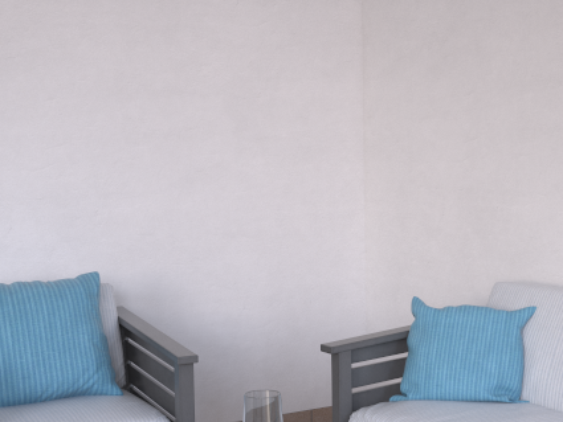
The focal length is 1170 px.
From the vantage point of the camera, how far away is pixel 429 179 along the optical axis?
4.73 m

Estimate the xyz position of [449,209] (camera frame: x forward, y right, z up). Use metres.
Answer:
(4.62, 0.67, 0.01)

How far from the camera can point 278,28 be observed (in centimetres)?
489

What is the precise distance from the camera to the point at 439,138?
15.3 ft

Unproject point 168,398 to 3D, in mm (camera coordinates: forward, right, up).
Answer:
(3975, -377, -633)

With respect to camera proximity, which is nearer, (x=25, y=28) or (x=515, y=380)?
(x=515, y=380)

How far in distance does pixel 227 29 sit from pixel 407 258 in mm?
1199

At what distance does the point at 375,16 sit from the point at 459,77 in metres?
0.63

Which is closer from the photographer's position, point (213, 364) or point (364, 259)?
point (213, 364)

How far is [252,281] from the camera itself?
193 inches

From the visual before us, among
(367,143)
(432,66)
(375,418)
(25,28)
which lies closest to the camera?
(375,418)

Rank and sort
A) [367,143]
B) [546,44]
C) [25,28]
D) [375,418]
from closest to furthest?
[375,418] < [546,44] < [25,28] < [367,143]

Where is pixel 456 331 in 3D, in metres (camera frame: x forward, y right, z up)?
(3.86, 0.58, -0.40)

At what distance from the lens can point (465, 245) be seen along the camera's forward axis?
179 inches

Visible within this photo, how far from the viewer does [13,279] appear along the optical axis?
440cm

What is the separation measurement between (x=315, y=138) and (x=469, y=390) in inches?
62.7

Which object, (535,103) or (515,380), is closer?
(515,380)

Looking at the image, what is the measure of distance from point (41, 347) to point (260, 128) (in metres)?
1.41

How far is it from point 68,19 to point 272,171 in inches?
41.2

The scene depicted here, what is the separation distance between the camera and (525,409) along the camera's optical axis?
367cm

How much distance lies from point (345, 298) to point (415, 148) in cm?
76

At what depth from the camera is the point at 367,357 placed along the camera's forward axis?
3958 mm

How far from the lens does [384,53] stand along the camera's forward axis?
4956 mm
